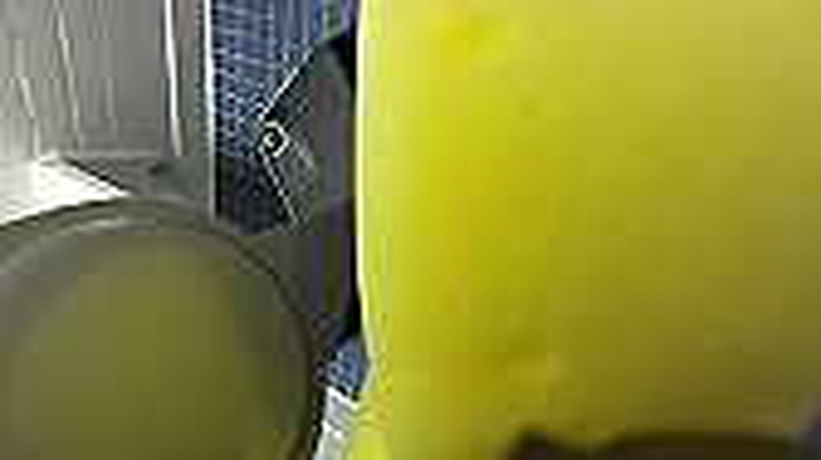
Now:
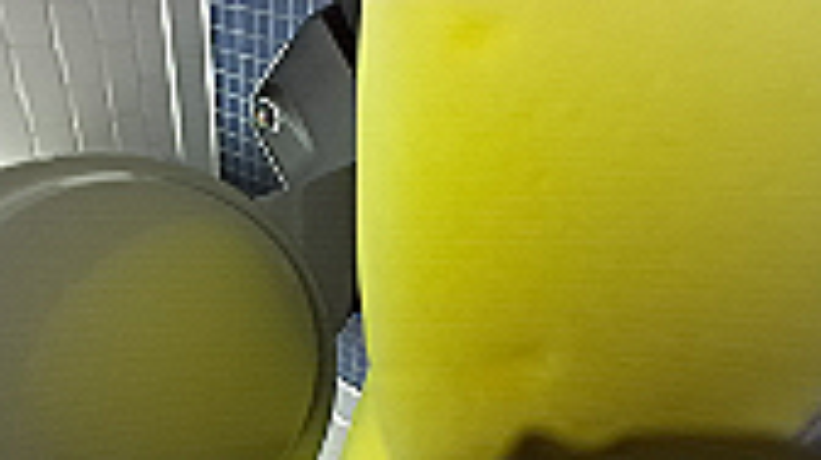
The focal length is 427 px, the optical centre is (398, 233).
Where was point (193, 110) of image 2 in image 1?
[192, 108]
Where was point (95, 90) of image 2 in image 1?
[96, 83]
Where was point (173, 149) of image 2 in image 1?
[169, 144]
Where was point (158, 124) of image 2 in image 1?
[157, 121]
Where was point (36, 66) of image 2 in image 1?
[40, 54]
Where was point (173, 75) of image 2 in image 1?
[173, 72]
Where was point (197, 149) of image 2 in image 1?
[194, 146]
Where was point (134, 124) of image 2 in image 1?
[132, 119]
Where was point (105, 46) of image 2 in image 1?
[111, 41]
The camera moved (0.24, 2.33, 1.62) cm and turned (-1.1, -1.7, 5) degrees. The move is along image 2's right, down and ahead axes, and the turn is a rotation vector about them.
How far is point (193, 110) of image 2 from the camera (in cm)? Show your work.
Match in image 1: (192, 108)
Lens distortion: small
Without the rotation = (192, 108) rotated by (1.1, 1.7, -5) degrees = (196, 119)
Disparity in y = 119 - 110 = 9 px, too small to triangulate
Depth ≈ 112.2 cm
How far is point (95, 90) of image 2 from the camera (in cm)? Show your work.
Match in image 1: (96, 83)
Lens distortion: small
Without the rotation = (96, 83) rotated by (1.1, 1.7, -5) degrees = (101, 103)
Disparity in y = 103 - 90 = 13 px
Pixels from centre = 103 - 233 = -130 px
Depth = (focal length × move down - pixels from centre × move ahead) / disparity = (427 × 2.33 - (-130) × 1.62) / 13 = (994.91 - (-210.6)) / 13 = 1205.51 / 13 = 92.7 cm
